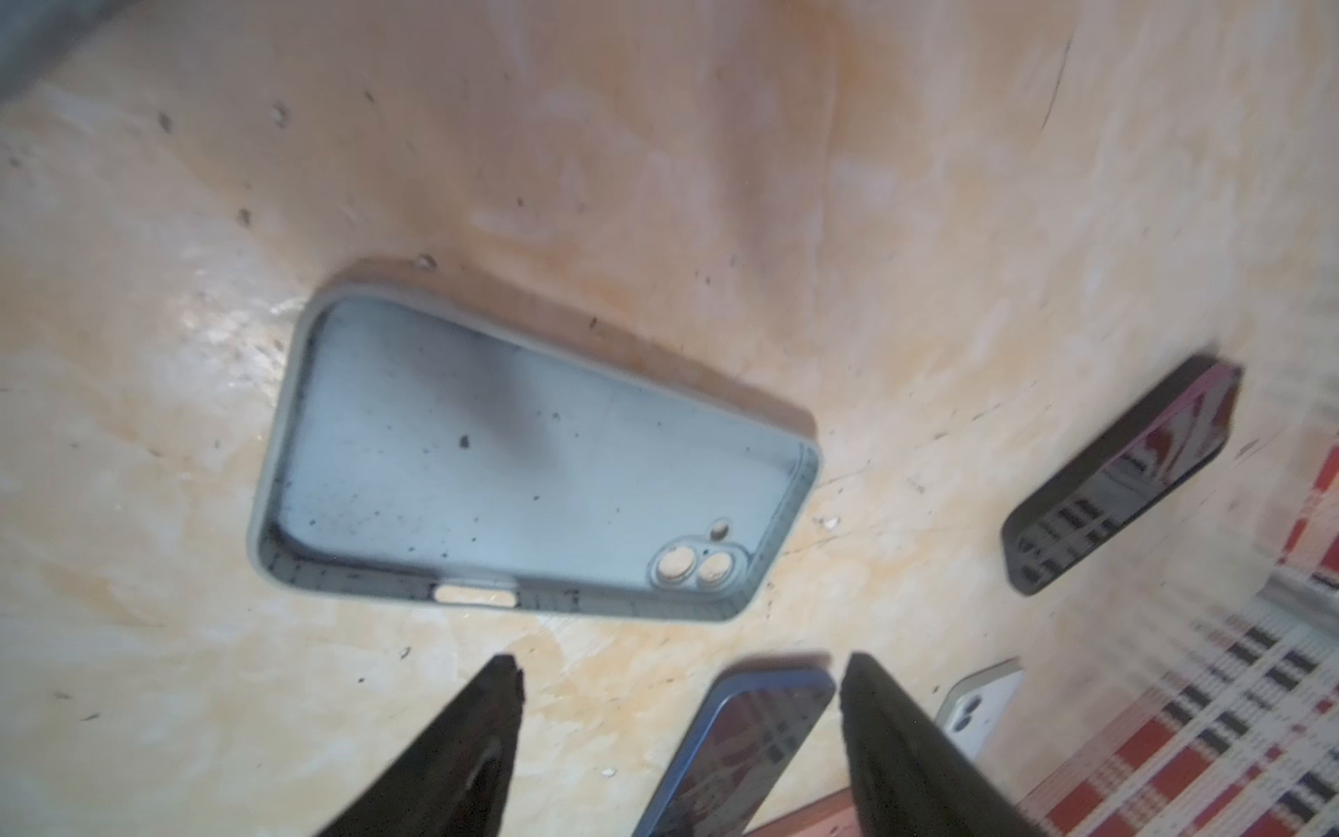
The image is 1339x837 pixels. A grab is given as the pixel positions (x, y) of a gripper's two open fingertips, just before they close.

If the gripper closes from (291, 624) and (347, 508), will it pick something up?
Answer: Yes

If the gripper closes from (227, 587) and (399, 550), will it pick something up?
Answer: No

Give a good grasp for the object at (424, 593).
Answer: [[302, 617], [383, 531]]

